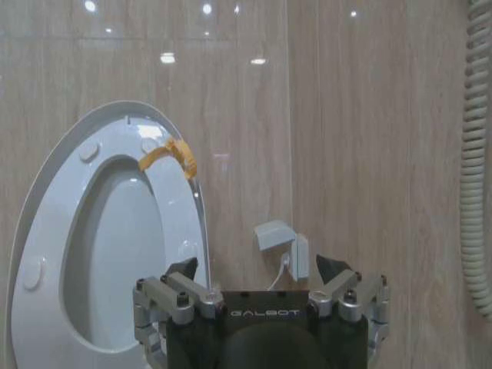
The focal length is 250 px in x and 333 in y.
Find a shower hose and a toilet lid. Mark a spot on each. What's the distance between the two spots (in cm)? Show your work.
Shower hose: pixel (472, 204), depth ~ 24.8 cm
Toilet lid: pixel (104, 224), depth ~ 56.4 cm
Gap in the image plane ~ 55.1 cm
Depth gap = 56.4 - 24.8 = 31.6 cm
Distance = sqrt(gap in the image plane**2 + depth gap**2) = sqrt(55.1**2 + 31.6**2) = 63.5 cm
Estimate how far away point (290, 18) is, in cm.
85.1
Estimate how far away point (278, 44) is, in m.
0.882
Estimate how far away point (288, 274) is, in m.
0.850
